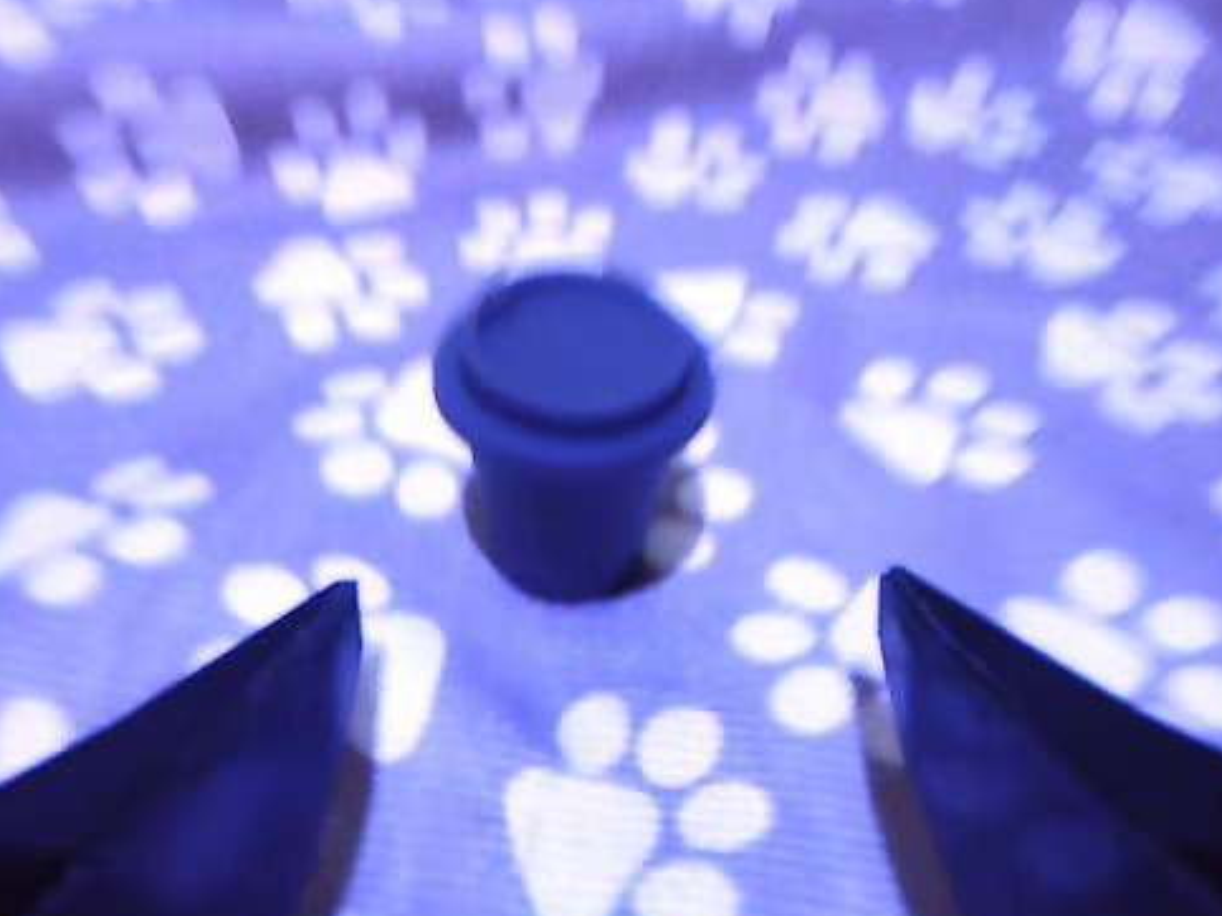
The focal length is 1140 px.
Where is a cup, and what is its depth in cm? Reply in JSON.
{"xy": [570, 383], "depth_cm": 13.9}
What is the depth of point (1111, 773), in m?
0.08
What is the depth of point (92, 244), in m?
0.22
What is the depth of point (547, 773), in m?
0.14
